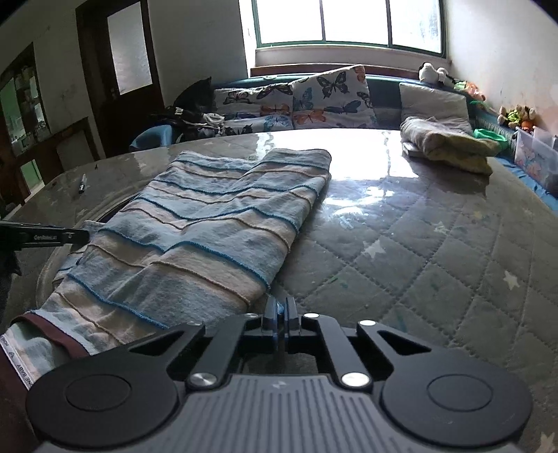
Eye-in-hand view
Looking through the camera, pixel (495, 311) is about 6 inches away.
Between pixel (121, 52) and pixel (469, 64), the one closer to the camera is pixel (469, 64).
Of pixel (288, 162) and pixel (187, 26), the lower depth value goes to pixel (288, 162).
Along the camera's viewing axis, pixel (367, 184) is 13 inches out.
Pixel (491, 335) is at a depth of 6 inches.
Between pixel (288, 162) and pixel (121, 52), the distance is 122 inches.
